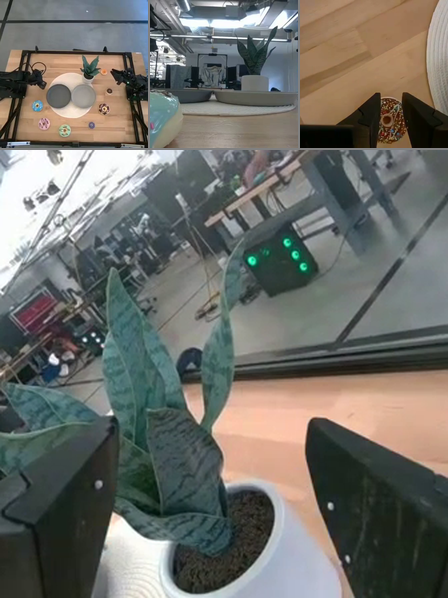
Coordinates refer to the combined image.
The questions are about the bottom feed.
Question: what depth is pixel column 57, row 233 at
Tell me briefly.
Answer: Pixel column 57, row 233 lies at roughly 14.2 feet from the camera.

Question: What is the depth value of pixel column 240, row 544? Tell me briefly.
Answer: The camera is separated from pixel column 240, row 544 by 0.8 feet.

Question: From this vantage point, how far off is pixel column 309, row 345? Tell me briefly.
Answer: Pixel column 309, row 345 has a depth from the camera of 8.6 feet.

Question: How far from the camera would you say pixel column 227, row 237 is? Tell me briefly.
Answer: The distance between the lens and pixel column 227, row 237 is 13.1 feet.

